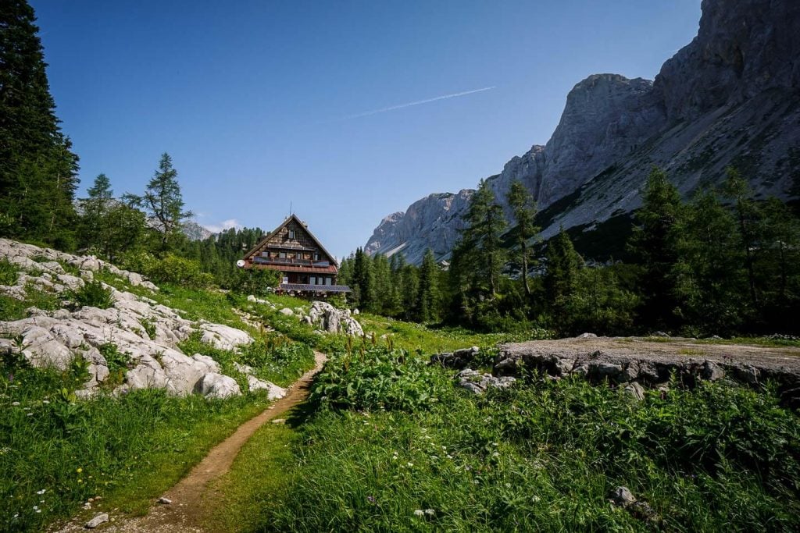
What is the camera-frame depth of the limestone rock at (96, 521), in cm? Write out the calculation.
Edge pixels: (84, 526), (108, 515)
Real size parallel to the image plane: about 37.4 cm
Apparent size = sqrt((108 - 84)^2 + (526 - 515)^2) = 26 px
Focal length: about 340 px
Depth = focal length * real size / apparent size = 340 * 37.4 / 26 = 489.1 cm
